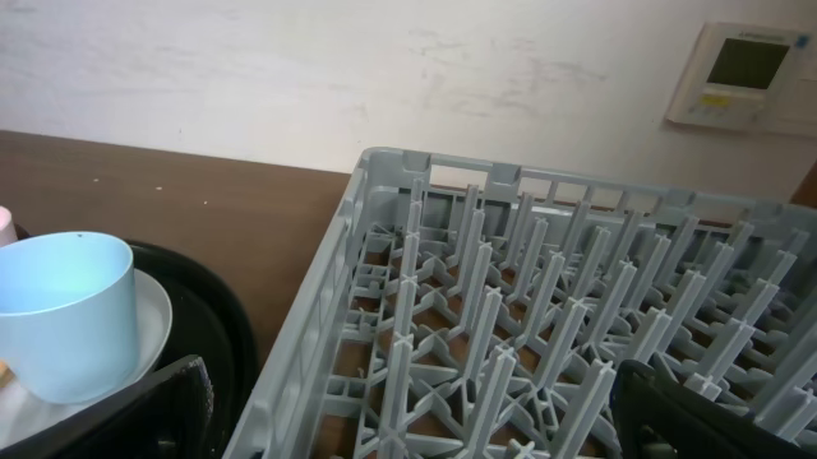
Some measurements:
Which half of the picture would contain the blue cup, right or left, after a flip that keeps the left and right edges where they are? Format: JSON
Answer: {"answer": "left"}
Mirror this picture across its horizontal midline: is the blue cup now left or right of centre? Format: JSON
Answer: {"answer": "left"}
